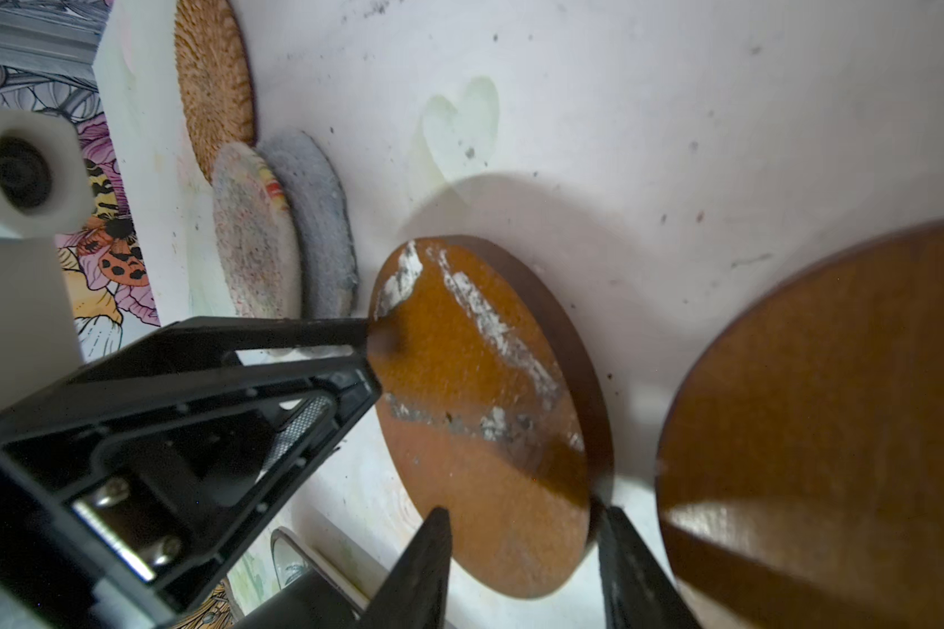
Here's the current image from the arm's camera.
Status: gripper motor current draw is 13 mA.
Operator: Give the straight-line distance between the rattan coaster located at (x=216, y=69) and the tool tip.
Robot: 27.2 centimetres.
Operator: In this camera frame, is the grey-blue woven coaster located at (x=314, y=225) above or below where the gripper is pointing, i.e. should it move up or down?
Robot: Up.
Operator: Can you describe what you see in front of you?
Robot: I see a white, speckled surface with two brown discs on it, and the nearer one has silvery patches across its face. Several smaller round mats lie towards the top left, next to a colourful drawing with flowers and ladybirds. Black gripper parts show at the left and bottom of my view.
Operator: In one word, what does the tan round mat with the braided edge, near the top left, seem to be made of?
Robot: Rattan
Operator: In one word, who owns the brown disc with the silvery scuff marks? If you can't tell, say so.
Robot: Unknown
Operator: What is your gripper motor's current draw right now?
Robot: My gripper motor is drawing 13 mA.
